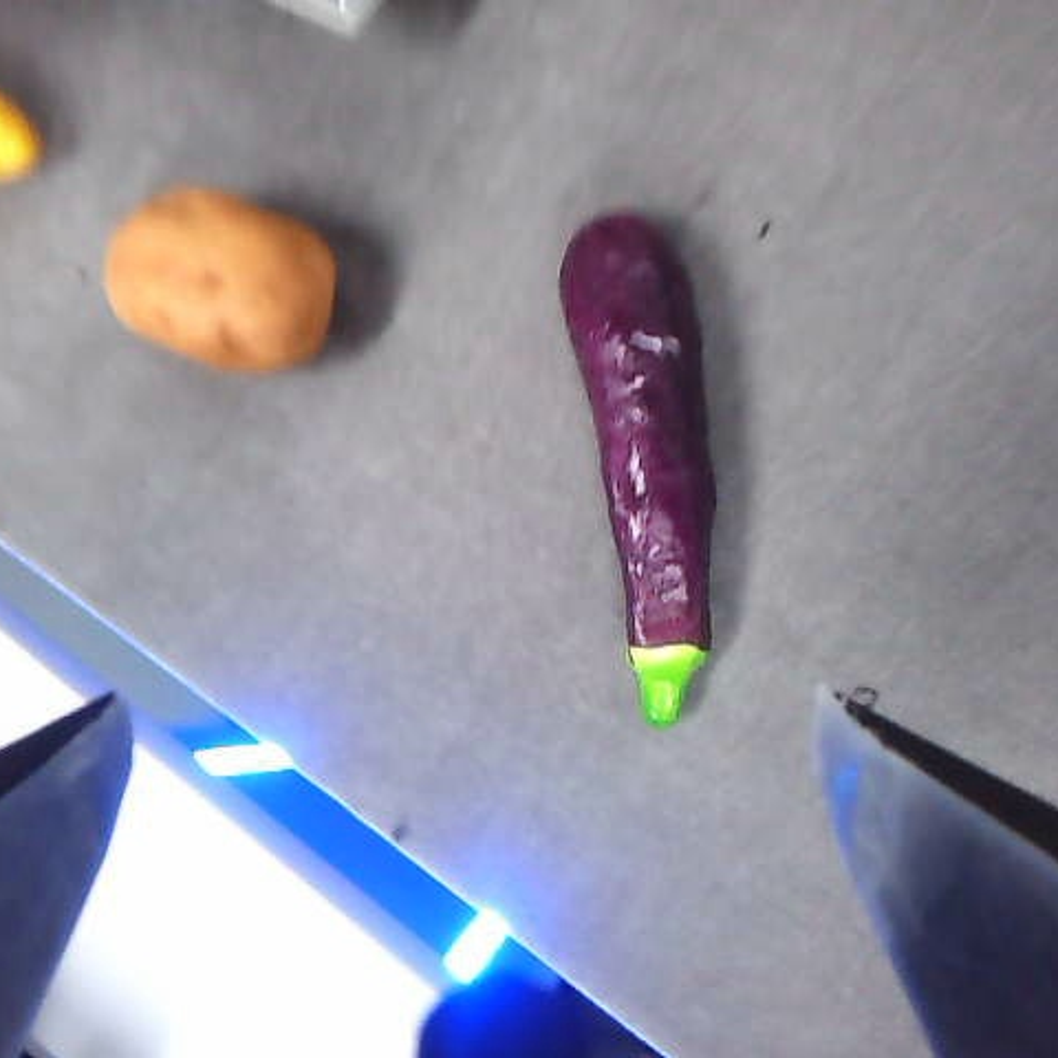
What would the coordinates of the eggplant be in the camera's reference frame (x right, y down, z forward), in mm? (45, -70, 316)
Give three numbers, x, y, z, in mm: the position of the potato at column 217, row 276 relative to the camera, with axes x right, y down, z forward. (-92, -85, 340)
